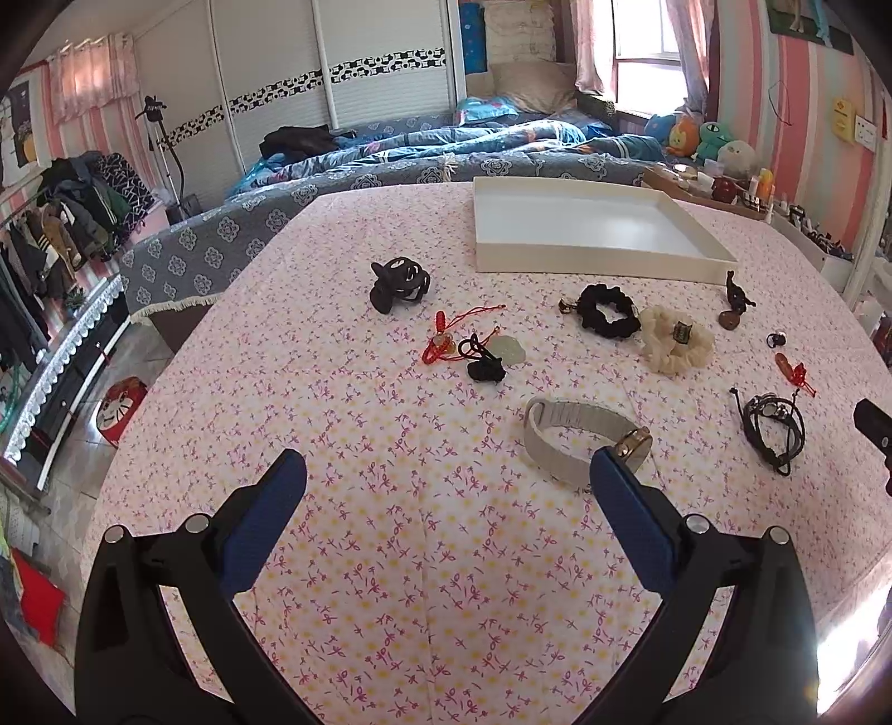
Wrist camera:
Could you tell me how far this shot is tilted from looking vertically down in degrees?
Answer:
about 44 degrees
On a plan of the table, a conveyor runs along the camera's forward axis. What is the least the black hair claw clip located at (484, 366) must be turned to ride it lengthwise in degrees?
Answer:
about 19 degrees
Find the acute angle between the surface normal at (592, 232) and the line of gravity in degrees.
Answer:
about 1 degree
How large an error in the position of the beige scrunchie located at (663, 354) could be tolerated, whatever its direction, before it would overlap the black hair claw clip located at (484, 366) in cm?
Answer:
about 11.3 cm
